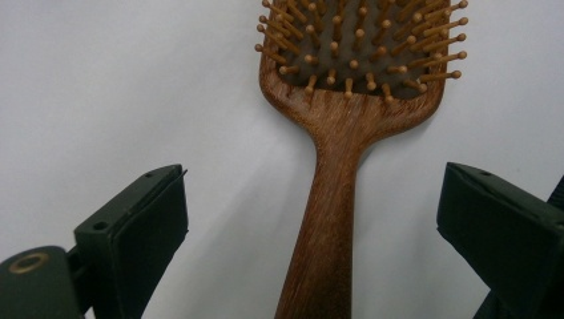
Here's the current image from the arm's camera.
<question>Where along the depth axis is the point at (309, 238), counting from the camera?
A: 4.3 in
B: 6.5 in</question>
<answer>A</answer>
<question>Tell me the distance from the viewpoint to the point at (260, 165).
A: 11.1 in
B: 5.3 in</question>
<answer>B</answer>
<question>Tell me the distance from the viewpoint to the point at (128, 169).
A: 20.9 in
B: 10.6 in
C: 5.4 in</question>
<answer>C</answer>
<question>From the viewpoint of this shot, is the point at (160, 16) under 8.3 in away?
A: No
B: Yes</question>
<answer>B</answer>
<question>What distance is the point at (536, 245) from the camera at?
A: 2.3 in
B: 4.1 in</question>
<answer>A</answer>
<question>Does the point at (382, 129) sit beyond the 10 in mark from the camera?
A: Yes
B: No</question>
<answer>B</answer>
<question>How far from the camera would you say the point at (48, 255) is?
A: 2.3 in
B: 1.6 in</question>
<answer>A</answer>
